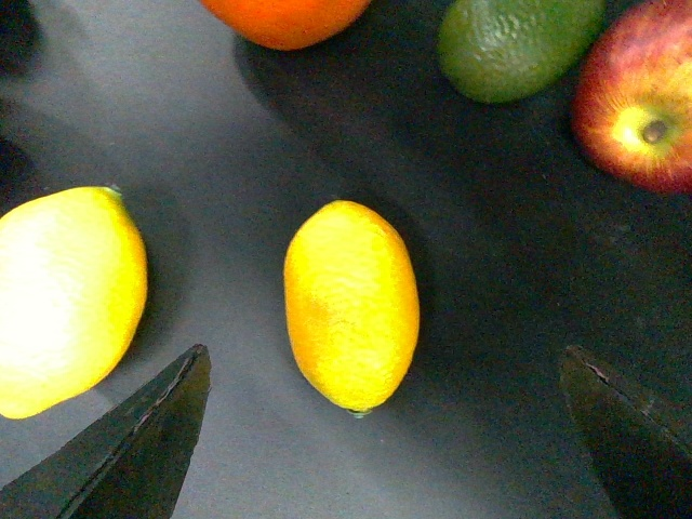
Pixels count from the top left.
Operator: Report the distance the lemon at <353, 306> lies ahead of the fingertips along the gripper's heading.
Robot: About 4.8 cm.
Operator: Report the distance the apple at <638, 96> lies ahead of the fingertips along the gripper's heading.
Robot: About 9.4 cm.
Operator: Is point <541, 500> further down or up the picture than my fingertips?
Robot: Down.
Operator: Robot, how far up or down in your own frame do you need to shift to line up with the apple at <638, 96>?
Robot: 4.4 cm up.
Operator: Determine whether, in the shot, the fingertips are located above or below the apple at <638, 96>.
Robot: Below.
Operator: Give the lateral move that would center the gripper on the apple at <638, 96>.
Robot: 10.1 cm to the right.
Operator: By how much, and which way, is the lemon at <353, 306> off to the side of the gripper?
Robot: 0.6 cm to the left.
